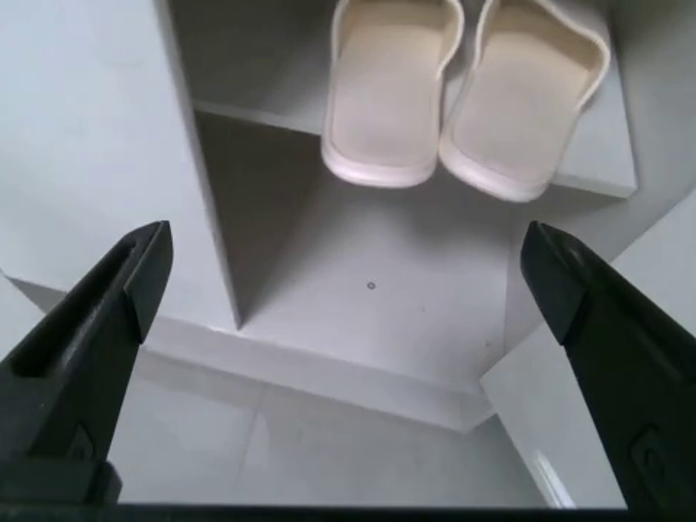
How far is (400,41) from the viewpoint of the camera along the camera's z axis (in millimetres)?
368

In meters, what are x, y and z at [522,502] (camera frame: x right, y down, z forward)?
(0.214, 0.298, 0.590)

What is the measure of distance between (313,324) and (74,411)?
428 millimetres

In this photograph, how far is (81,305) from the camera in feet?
0.30

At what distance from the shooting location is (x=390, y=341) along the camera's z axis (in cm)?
49.6

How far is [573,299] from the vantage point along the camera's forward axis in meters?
0.11

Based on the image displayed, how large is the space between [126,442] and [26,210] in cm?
33.1

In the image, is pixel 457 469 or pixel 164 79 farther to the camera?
pixel 457 469

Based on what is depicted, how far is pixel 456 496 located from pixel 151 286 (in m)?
0.58

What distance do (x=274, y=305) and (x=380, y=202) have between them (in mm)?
177

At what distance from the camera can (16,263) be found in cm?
47.9

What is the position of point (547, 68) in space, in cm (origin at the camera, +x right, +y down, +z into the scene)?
(14.9, -14.5, 36.0)

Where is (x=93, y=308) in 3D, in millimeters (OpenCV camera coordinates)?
(-53, 10, 93)

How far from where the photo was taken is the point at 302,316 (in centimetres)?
50.4

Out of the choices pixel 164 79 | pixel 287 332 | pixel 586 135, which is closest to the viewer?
pixel 164 79

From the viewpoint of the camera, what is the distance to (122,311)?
0.10 metres

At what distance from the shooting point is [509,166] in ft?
1.00

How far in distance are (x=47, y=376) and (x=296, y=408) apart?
1.846 ft

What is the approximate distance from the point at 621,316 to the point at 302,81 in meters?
0.32

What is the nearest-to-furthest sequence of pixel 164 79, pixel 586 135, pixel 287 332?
pixel 164 79 < pixel 586 135 < pixel 287 332

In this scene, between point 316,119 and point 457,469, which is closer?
point 316,119

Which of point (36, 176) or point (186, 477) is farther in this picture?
point (186, 477)

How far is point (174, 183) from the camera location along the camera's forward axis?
0.31m
